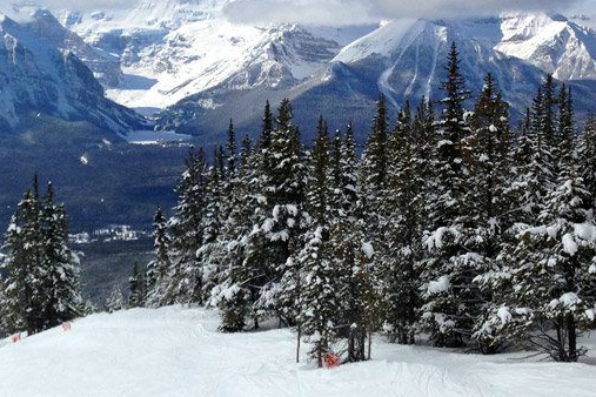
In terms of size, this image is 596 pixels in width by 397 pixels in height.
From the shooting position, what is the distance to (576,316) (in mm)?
29123

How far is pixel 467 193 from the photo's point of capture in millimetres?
33627

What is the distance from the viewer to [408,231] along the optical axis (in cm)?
3597

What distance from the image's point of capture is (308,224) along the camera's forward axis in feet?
125

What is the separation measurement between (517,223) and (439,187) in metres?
4.42

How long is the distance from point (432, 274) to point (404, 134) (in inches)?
584

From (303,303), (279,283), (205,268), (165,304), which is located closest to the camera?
(303,303)

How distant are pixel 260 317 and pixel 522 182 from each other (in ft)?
52.7

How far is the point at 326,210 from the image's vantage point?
34.1 metres

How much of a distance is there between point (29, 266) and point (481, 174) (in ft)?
113

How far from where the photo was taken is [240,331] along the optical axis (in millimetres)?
40105

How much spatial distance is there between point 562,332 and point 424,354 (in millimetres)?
6763

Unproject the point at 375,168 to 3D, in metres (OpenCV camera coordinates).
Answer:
(5.18, -2.06, 48.79)

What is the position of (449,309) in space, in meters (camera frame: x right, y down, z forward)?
(7.12, 5.34, 34.60)

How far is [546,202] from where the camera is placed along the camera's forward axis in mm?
32549

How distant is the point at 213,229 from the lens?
5094 cm

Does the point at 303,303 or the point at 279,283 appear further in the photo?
the point at 279,283

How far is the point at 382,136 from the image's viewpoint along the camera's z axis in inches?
2100

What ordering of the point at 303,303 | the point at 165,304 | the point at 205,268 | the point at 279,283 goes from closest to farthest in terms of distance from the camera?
the point at 303,303 → the point at 279,283 → the point at 205,268 → the point at 165,304

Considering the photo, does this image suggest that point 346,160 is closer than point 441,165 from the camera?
No

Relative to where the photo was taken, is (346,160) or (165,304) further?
(165,304)

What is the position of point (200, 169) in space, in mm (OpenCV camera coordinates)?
(-8312, -2458, 57907)

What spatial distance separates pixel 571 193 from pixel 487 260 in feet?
16.0
